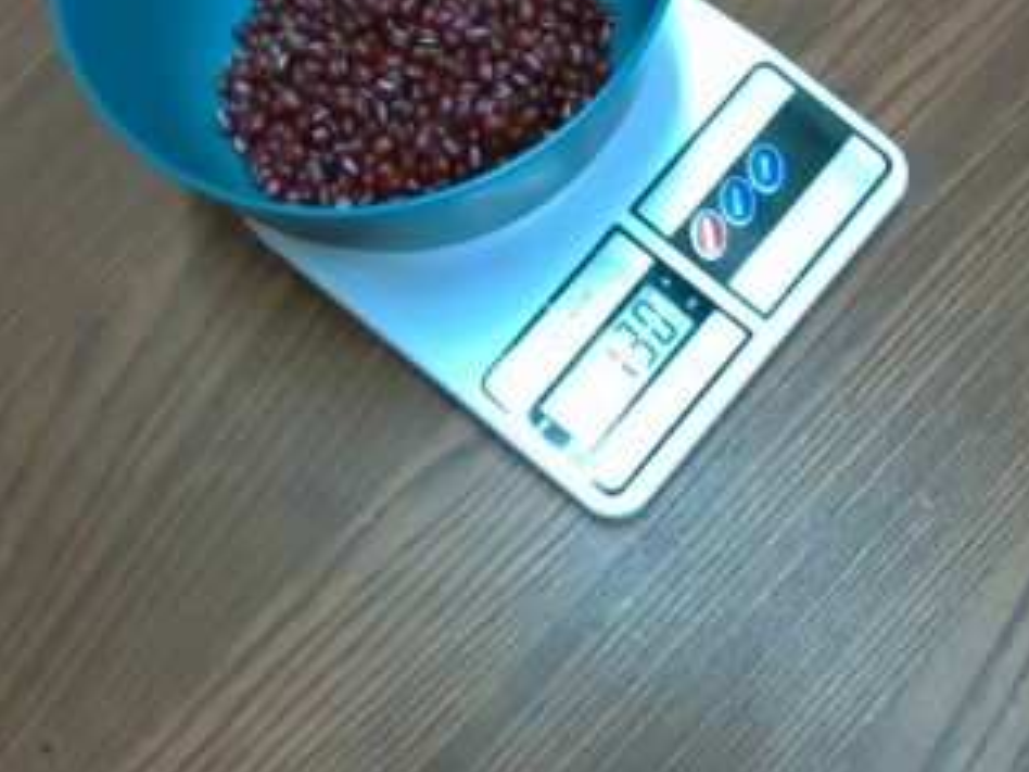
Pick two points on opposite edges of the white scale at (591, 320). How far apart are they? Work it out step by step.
True size ≈ 15.1 cm
Edges: (440, 382), (737, 24)
Size in pixels = √((737 - 440)² + (382 - 24)²) = 465 px
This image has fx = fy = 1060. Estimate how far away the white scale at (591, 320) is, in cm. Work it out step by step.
Depth = focal length × true size / size in pixels = 1060 × 15.1 / 465 = 34.4 cm
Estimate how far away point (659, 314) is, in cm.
32.8
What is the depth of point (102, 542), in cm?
34.6
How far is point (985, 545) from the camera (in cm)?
32.5
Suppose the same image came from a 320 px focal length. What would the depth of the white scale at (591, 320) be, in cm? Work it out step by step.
Depth = focal length × true size / size in pixels = 320 × 15.1 / 465 = 10.4 cm
